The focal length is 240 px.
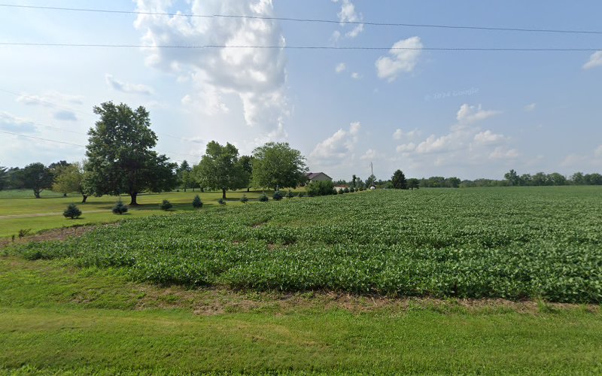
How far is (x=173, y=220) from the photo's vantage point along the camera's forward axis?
1852 cm

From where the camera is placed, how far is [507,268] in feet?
21.2

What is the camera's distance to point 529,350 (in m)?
3.79

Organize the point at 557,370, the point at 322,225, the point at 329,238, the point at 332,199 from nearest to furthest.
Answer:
the point at 557,370 < the point at 329,238 < the point at 322,225 < the point at 332,199

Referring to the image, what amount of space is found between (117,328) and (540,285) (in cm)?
913

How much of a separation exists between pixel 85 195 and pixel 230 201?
2810 cm

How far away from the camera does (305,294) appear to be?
607cm

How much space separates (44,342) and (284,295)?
4.43m

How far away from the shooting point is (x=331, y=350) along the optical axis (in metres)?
3.91

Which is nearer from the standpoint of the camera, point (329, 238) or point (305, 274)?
point (305, 274)

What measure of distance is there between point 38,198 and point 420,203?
89.0m

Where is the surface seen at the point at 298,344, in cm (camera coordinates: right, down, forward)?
(-4, 262, 403)

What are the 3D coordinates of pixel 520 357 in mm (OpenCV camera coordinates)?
(3288, 2544, 3625)

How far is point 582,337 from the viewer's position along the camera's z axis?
4.08 metres

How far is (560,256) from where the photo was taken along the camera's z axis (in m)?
7.49

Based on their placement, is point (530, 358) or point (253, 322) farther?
point (253, 322)

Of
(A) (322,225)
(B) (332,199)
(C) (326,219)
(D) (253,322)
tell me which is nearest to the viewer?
(D) (253,322)

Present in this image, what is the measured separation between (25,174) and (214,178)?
6943cm

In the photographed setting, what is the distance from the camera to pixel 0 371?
3.57 meters

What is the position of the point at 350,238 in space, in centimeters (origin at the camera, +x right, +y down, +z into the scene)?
(234, 238, 1150)

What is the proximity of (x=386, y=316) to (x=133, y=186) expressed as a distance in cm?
4319

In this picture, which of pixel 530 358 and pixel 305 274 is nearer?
pixel 530 358

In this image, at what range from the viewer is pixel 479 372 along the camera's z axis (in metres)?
3.38
